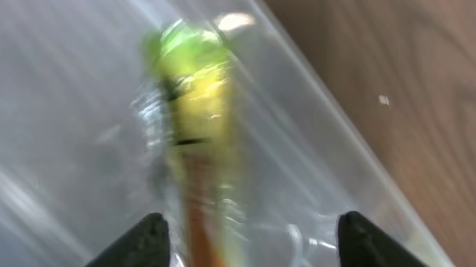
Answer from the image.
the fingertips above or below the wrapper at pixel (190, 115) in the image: below
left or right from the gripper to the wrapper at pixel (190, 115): left
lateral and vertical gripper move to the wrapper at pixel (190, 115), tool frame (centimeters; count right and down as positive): -3.6, 3.0
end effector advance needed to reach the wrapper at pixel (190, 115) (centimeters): 12.2
